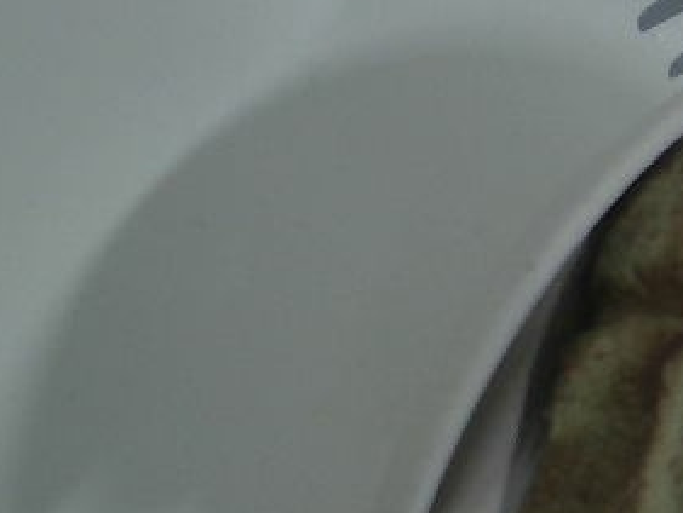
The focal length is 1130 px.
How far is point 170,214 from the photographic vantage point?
17.3 cm

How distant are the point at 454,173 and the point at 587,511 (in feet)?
0.208

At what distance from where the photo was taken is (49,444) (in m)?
0.165

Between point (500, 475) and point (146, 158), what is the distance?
0.231ft

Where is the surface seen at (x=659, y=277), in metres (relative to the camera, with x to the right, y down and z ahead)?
(0.045, 0.003, 0.163)

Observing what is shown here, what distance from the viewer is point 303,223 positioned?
185 millimetres

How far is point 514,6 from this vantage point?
0.204 m

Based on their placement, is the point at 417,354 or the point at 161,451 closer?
the point at 161,451

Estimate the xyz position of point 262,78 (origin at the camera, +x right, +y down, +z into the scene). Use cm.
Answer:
(-1.3, -2.9, 18.0)

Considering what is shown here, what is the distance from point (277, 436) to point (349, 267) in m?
0.030

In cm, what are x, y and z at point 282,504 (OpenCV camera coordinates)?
(-1.0, 4.0, 18.4)

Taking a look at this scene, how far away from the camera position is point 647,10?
0.219 meters

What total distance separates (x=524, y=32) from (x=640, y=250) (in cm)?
5.6

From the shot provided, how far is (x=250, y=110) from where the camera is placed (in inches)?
7.07

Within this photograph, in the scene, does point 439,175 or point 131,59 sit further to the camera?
point 439,175

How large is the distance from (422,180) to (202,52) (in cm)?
4.6

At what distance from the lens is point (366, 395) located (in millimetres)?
192

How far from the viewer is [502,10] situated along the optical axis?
20.3 centimetres

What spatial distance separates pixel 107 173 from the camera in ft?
0.552

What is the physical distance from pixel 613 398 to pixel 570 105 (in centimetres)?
6.7
